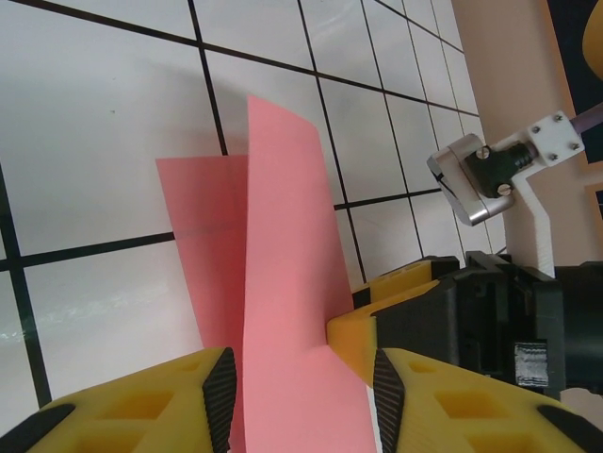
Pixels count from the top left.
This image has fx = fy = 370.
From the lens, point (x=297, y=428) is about 19 cm away.
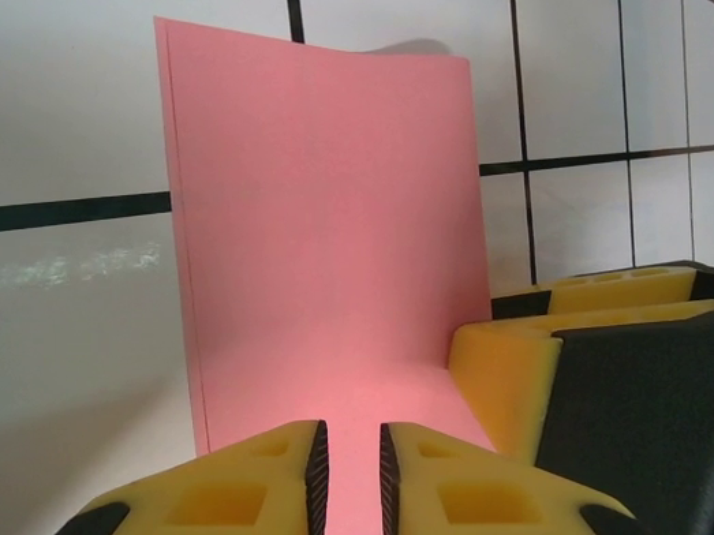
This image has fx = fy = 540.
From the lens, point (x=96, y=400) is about 10 cm away.
